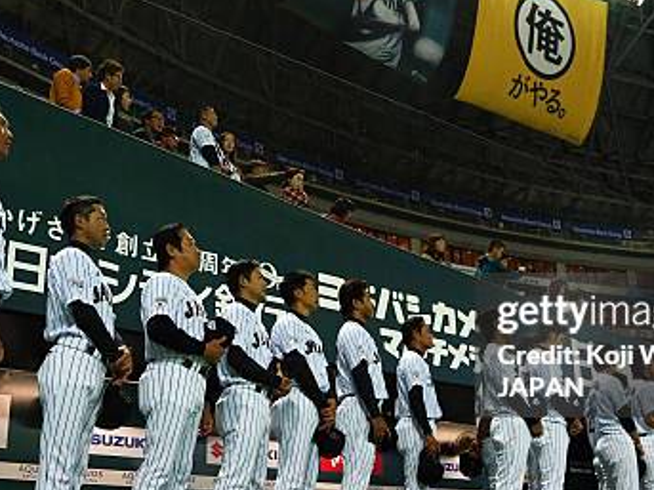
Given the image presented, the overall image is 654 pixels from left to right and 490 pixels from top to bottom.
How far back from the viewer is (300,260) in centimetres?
896

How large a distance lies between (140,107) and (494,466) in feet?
37.5

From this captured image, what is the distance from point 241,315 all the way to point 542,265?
22.1 m

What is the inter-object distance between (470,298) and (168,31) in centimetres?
994

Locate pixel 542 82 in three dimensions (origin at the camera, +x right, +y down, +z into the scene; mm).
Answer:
(3443, -2589, 16002)

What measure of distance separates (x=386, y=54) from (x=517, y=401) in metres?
7.64

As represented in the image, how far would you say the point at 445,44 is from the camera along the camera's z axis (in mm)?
14797

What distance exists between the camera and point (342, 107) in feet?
74.6

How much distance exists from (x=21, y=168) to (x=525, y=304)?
16.6 feet

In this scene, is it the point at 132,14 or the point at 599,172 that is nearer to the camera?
the point at 132,14

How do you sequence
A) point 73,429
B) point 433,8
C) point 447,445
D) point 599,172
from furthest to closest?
1. point 599,172
2. point 433,8
3. point 447,445
4. point 73,429

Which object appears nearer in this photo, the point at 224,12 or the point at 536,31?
the point at 536,31

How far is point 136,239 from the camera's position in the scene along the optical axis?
24.8 feet

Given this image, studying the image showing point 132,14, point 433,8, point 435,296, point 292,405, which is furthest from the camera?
point 132,14

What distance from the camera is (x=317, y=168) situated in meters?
21.8

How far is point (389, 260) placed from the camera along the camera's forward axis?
9983 mm

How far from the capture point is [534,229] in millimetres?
26308

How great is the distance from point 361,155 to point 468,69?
27.1 ft

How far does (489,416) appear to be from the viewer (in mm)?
7434

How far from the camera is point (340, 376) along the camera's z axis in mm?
6628

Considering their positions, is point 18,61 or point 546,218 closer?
point 18,61

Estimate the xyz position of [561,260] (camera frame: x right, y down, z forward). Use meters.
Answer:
(6.31, 0.41, 27.05)

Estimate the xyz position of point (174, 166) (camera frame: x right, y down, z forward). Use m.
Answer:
(-1.18, -0.61, 7.92)
